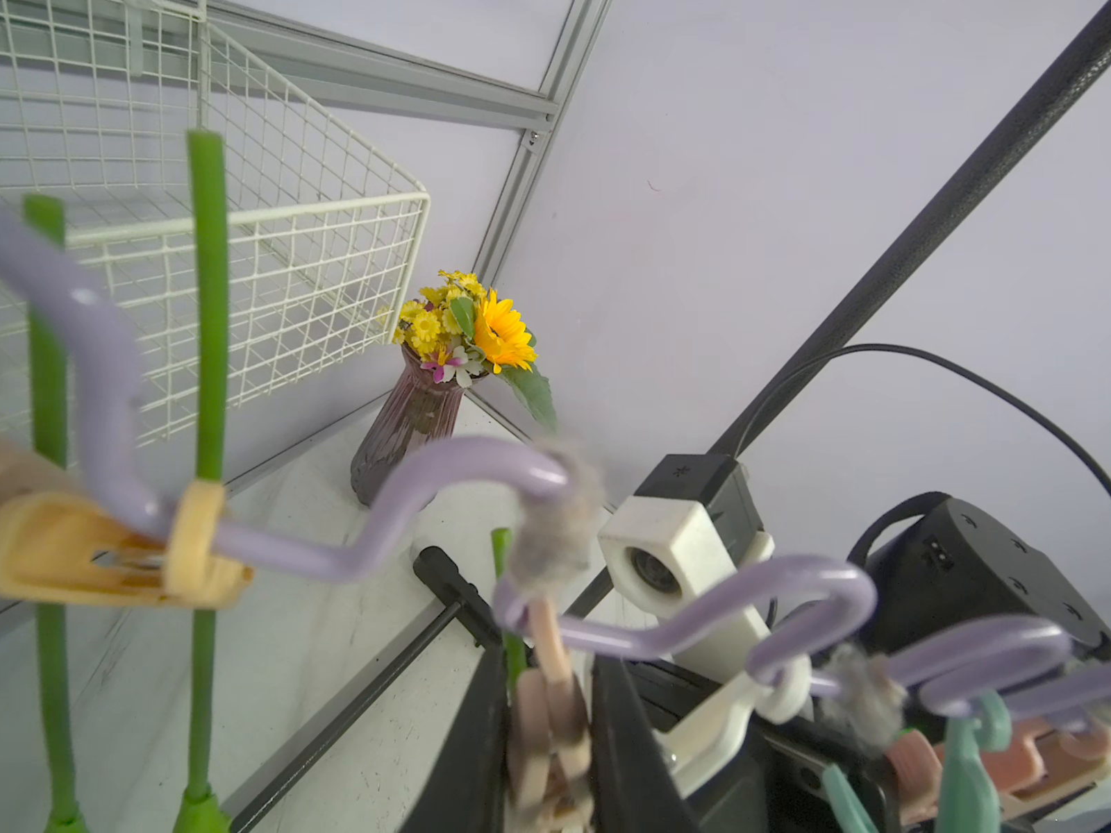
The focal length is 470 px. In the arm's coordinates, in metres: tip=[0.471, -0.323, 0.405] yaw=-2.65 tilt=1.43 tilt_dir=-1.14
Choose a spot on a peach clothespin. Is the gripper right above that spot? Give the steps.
Peach clothespin: pixel (548, 713)
Spot straight below the gripper: (554, 675)
Error right in the picture ~ -0.006 m
Error up in the picture ~ -0.011 m
Picture right, in the arm's axes = (cos(yaw), sin(yaw)) = (cos(-2.65), sin(-2.65)) = (-0.882, -0.472)
Picture up, in the arm's axes = (-sin(yaw), cos(yaw)) = (0.472, -0.882)
Move = error right * picture right + error up * picture up = -0.006 * (-0.882, -0.472) + (-0.011) * (0.472, -0.882) = (0.000, 0.013) m
Goal = tip + move = (0.471, -0.323) + (0.000, 0.013) = (0.471, -0.310) m
Distance to move = sqrt(0.000**2 + 0.013**2) = 0.013 m
Lined up (within 0.02 m)? 0.013 < 0.02, so yes
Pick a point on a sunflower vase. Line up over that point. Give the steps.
Sunflower vase: pixel (417, 417)
Spot straight below the gripper: (554, 675)
Error right in the picture ~ -0.048 m
Error up in the picture ~ 0.339 m
Picture right, in the arm's axes = (cos(yaw), sin(yaw)) = (cos(-2.65), sin(-2.65)) = (-0.882, -0.472)
Picture up, in the arm's axes = (-sin(yaw), cos(yaw)) = (0.472, -0.882)
Move = error right * picture right + error up * picture up = -0.048 * (-0.882, -0.472) + 0.339 * (0.472, -0.882) = (0.202, -0.276) m
Goal = tip + move = (0.471, -0.323) + (0.202, -0.276) = (0.673, -0.599) m
Distance to move = sqrt(0.202**2 + (-0.276)**2) = 0.342 m
Lined up to begin with (within 0.02 m)? 0.342 >= 0.02, so no
